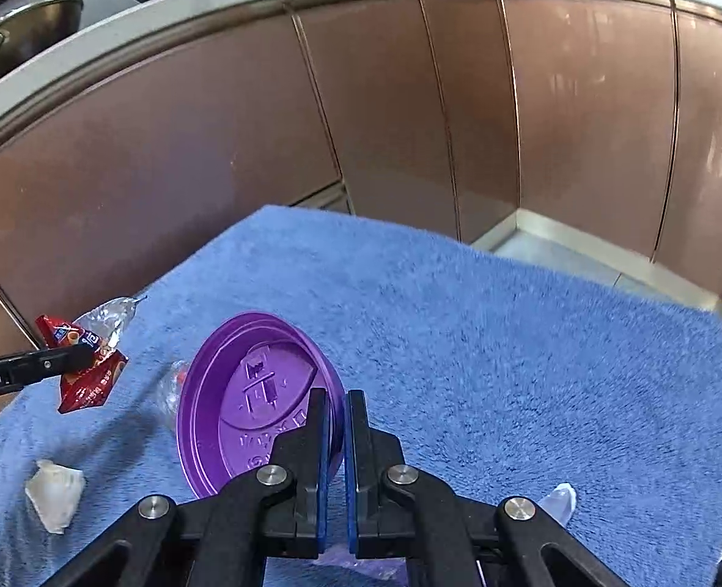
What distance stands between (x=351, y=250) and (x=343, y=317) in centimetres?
9.2

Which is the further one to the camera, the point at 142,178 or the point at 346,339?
the point at 142,178

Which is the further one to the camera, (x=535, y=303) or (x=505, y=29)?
(x=505, y=29)

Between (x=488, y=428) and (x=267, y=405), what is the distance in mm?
135

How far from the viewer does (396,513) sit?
6.9 centimetres

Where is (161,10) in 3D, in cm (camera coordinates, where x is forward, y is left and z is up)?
(33.3, 24.7, 37.0)

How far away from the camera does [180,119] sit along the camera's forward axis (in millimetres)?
432

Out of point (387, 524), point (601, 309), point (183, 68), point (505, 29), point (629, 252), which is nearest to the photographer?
point (387, 524)

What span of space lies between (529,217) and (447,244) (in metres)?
0.873

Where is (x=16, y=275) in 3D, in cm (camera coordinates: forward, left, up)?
(35.2, 46.3, 2.9)

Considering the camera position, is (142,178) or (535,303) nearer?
(535,303)

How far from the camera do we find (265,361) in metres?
0.148

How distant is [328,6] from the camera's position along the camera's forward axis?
0.480 meters

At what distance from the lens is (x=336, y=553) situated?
152mm

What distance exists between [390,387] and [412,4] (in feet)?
2.303

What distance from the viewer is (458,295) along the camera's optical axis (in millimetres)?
292

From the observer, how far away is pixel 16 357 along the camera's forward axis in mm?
153

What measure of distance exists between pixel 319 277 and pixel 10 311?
45.1 centimetres

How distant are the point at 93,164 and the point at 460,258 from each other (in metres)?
0.455

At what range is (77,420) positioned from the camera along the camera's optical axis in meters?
0.271

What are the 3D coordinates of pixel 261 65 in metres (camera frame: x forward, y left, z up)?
(0.467, 0.140, 0.336)

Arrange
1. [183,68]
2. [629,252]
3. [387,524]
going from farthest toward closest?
1. [629,252]
2. [183,68]
3. [387,524]

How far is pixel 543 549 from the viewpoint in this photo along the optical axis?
5.1 centimetres
